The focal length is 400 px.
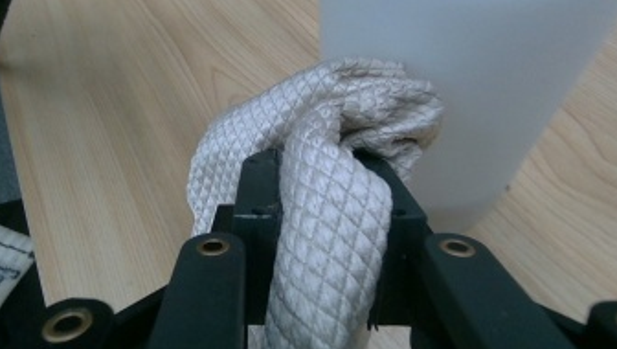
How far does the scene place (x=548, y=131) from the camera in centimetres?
20.5

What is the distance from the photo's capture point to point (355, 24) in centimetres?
8.9

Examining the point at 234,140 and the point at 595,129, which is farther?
the point at 595,129

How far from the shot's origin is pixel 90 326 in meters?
0.056

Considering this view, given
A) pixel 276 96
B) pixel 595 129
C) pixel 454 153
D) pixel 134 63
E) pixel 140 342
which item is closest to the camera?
pixel 140 342

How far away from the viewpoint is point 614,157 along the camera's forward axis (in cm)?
19.5

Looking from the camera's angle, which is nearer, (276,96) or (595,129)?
(276,96)

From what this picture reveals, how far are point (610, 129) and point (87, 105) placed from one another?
0.287m

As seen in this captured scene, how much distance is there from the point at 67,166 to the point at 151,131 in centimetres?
5.0

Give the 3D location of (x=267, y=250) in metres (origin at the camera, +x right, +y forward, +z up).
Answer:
(-0.008, 0.079, -0.015)

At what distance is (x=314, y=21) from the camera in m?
0.265

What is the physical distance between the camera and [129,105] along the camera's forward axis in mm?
234

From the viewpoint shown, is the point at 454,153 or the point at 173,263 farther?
the point at 173,263

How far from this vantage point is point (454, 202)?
159mm

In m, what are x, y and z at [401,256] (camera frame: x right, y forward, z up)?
(0.018, 0.079, -0.016)

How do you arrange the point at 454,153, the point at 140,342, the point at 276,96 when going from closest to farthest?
the point at 140,342 < the point at 276,96 < the point at 454,153

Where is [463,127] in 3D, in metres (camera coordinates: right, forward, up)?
(0.041, 0.108, 0.013)

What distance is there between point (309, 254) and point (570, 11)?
7.8cm

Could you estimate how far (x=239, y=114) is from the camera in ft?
0.325

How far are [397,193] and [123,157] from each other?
17.6 centimetres

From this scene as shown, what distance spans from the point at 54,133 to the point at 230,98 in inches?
4.25

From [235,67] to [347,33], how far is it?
0.545 ft

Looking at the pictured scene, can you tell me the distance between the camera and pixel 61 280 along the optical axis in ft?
0.577
